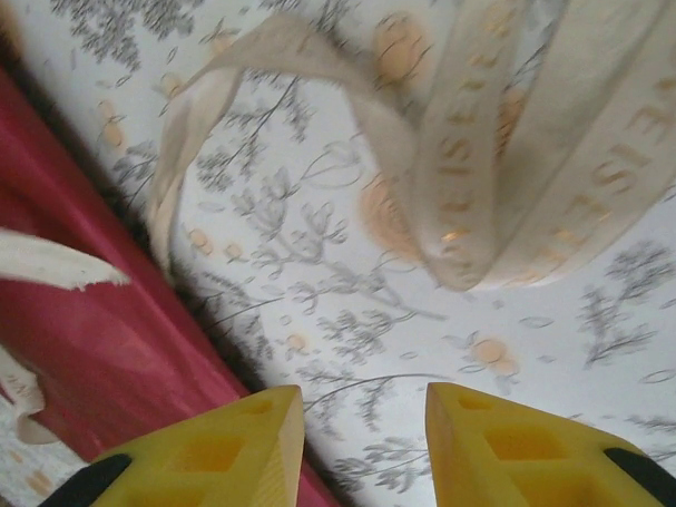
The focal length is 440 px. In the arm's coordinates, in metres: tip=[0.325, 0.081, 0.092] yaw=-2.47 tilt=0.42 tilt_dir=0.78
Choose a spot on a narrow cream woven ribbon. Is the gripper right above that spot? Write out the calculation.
Narrow cream woven ribbon: pixel (615, 119)
Spot straight below the gripper: (435, 271)
Offset right in the picture ≈ 0.043 m
Offset up in the picture ≈ 0.048 m
Picture right, in the arm's axes = (cos(yaw), sin(yaw)) = (cos(-2.47), sin(-2.47)) = (-0.783, -0.622)
Picture up, in the arm's axes = (-sin(yaw), cos(yaw)) = (0.622, -0.783)
Move = offset right × picture right + offset up × picture up = 0.043 × (-0.783, -0.622) + 0.048 × (0.622, -0.783) = (-0.004, -0.064) m
Target = tip + move = (0.325, 0.081) + (-0.004, -0.064) = (0.321, 0.017) m
Length of the move = √((-0.004)² + (-0.064)²) = 0.064 m
Lined up (within 0.02 m)? 0.064 ≥ 0.02, so no
